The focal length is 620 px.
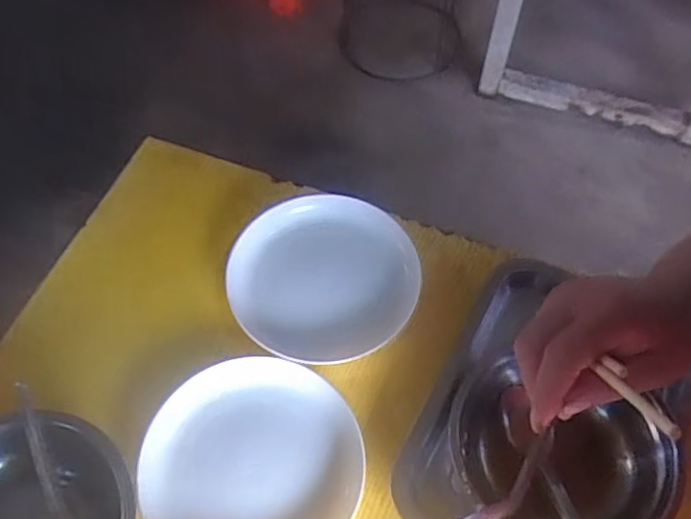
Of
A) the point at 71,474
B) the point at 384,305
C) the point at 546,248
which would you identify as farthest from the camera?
the point at 546,248

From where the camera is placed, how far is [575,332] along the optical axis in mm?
339

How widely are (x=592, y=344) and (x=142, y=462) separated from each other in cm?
34.4

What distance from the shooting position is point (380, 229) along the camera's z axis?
1.938 feet

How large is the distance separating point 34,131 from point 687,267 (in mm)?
1759

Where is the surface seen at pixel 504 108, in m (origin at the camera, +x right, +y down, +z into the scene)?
(0.444, -0.420, 1.766)

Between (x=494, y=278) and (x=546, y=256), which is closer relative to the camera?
(x=494, y=278)

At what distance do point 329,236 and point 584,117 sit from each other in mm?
1352

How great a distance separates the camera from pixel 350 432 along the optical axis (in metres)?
0.502

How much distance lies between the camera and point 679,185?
5.223 feet

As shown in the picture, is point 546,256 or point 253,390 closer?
point 253,390

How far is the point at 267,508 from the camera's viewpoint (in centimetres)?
47.9

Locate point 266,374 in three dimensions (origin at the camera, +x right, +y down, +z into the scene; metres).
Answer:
(-0.065, 0.095, 0.510)

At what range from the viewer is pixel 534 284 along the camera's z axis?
22.02 inches

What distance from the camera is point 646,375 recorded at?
347 mm

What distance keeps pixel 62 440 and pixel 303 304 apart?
8.81 inches

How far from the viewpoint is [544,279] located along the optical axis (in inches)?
22.03

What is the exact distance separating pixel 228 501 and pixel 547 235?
1266 millimetres

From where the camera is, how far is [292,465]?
1.625 ft

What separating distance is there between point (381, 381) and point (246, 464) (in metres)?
0.130

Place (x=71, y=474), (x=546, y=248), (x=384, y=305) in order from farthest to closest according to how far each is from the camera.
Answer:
(x=546, y=248) → (x=384, y=305) → (x=71, y=474)

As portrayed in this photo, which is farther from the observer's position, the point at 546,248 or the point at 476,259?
the point at 546,248

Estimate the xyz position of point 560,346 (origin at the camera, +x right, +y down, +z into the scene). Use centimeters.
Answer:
(11.5, 4.7, 33.6)
